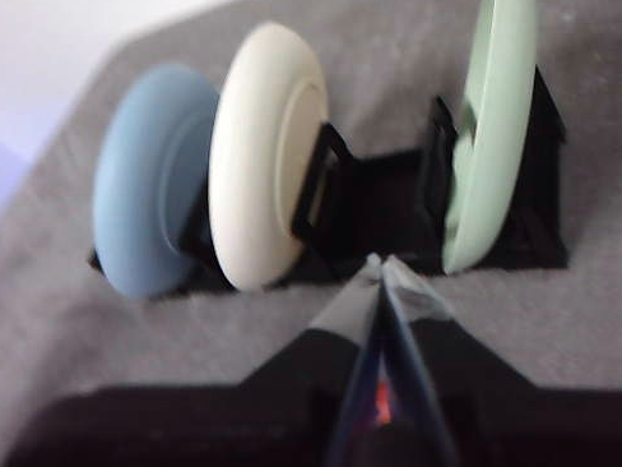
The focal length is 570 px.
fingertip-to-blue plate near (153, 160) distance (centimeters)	35
